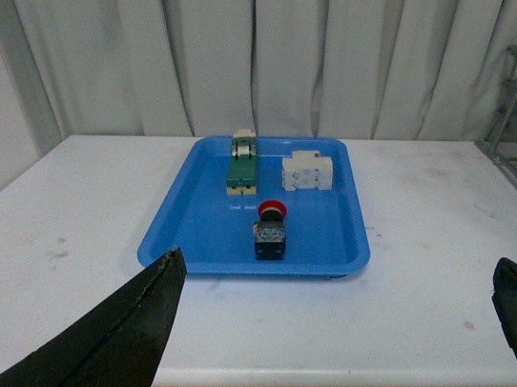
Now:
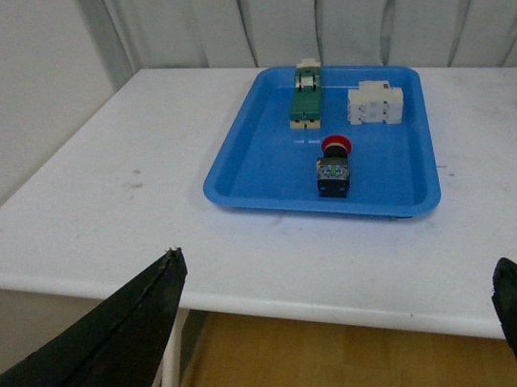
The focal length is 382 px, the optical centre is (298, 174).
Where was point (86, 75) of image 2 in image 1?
[9, 139]
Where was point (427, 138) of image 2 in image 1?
[356, 202]
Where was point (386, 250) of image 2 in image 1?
[323, 309]
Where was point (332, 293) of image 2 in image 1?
[271, 356]
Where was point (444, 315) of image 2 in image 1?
[380, 370]
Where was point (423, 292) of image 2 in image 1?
[359, 348]
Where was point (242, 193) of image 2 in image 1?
hidden
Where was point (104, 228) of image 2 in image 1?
[19, 302]
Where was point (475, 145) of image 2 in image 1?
[398, 208]
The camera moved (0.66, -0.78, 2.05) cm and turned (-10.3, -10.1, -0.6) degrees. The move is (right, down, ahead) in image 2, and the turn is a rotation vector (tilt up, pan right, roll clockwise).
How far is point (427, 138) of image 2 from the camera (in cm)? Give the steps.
Match in image 1: (356, 202)
Lens distortion: small
With the camera's turn undone = (356, 202) rotated by (10.3, 10.1, 0.6) degrees = (428, 134)
Disparity in y = 134 - 138 = -4 px, too small to triangulate
Depth ~ 48.6 cm
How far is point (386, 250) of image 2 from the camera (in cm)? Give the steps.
Match in image 1: (323, 309)
Lens distortion: small
With the camera's turn undone = (323, 309) rotated by (10.3, 10.1, 0.6) degrees = (388, 239)
Disparity in y = 239 - 250 = -11 px
Pixels from centre = 239 - 174 = 65 px
Depth = (focal length * move down - pixels from centre * move ahead) / disparity = (382 * (-0.78) - 65 * 2.05) / (-11) = (-297.96 - 133.25) / (-11) = -431.21 / (-11) = 39.2 cm
